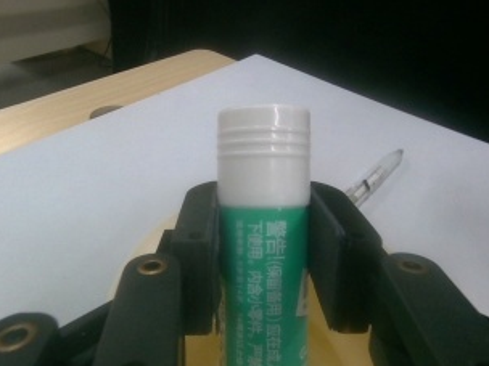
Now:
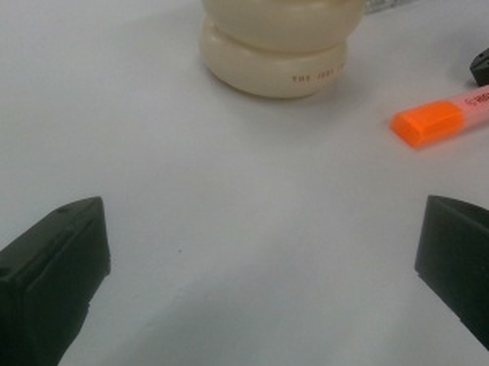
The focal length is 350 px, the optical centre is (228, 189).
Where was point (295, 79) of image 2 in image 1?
out of view
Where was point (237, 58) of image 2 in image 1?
out of view
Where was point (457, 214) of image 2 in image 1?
on the gripper
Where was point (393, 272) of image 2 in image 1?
out of view
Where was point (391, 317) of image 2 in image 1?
out of view
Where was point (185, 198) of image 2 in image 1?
out of view
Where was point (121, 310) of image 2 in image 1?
out of view
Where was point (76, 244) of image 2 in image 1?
on the gripper
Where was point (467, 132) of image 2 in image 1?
out of view
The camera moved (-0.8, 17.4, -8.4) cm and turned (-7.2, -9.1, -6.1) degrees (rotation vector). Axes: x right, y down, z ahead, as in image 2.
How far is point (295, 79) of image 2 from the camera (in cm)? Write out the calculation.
Match in image 1: out of view, so can't triangulate
Depth by eye ≈ 21.0 cm
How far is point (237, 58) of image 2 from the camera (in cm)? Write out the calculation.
Match in image 1: out of view, so can't triangulate
Depth by eye ≈ 20.9 cm
